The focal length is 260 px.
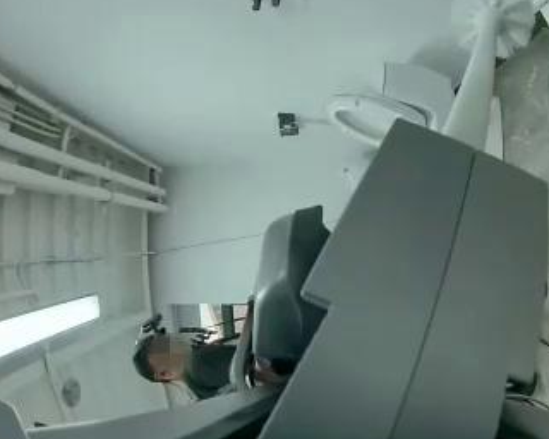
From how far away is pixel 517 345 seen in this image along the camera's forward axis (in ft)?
0.158

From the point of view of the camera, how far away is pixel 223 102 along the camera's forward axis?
1.831 meters

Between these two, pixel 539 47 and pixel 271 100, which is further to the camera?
pixel 271 100

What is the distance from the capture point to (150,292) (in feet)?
10.913

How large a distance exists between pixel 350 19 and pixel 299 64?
407mm

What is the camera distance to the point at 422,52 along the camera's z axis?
3.453 ft

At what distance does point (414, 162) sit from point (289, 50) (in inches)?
56.39

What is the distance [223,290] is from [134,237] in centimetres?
121.8

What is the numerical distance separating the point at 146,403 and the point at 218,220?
2505 mm

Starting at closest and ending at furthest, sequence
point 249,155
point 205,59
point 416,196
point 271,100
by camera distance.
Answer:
point 416,196, point 205,59, point 271,100, point 249,155

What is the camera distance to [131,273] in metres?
3.076

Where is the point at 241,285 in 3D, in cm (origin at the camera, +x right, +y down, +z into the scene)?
(-40.8, 75.2, 307.2)

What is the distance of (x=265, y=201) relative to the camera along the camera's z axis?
9.861 ft

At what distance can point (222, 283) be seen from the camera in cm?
313.3

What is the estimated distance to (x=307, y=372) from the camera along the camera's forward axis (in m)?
0.063

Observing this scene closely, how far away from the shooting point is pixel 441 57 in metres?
1.040

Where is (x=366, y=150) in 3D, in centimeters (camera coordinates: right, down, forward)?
(80.6, -66.3, 229.2)

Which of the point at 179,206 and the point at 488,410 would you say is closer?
the point at 488,410

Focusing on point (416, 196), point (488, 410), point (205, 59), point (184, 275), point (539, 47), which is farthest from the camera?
point (184, 275)

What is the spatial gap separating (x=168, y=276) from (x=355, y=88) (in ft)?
9.649

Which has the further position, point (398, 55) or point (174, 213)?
point (174, 213)

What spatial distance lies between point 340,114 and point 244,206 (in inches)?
78.66

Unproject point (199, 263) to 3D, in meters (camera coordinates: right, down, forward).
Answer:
(-0.899, 0.499, 3.207)
